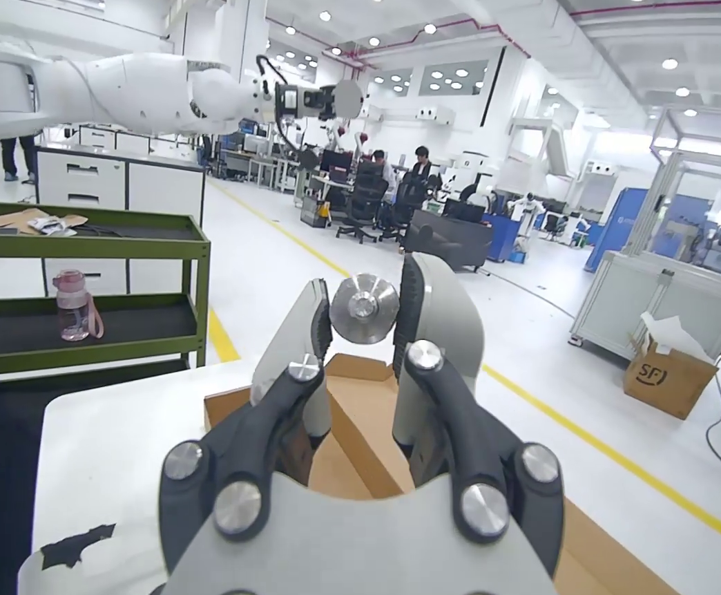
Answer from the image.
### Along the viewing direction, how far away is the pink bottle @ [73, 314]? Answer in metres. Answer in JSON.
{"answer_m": 0.99}

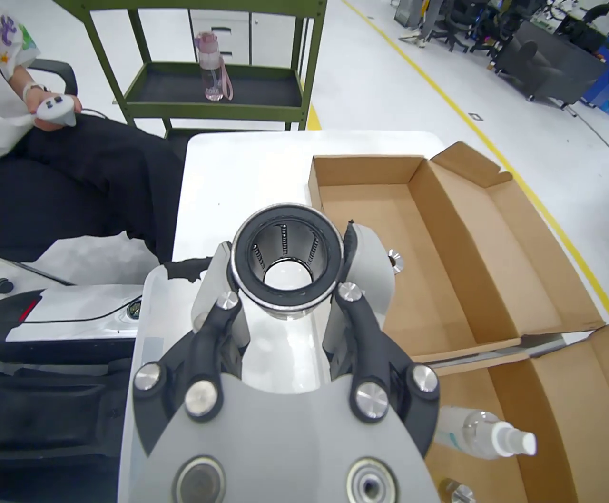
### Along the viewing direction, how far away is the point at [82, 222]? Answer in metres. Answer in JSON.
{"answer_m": 0.46}

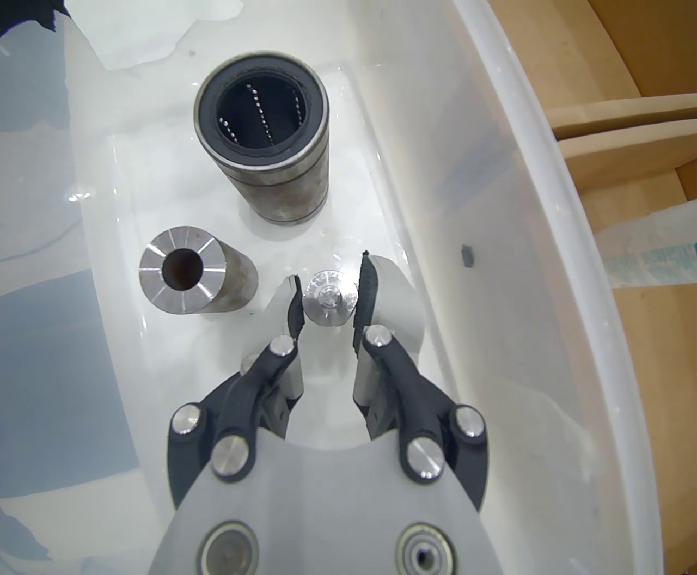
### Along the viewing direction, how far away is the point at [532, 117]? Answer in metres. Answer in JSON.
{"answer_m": 0.07}

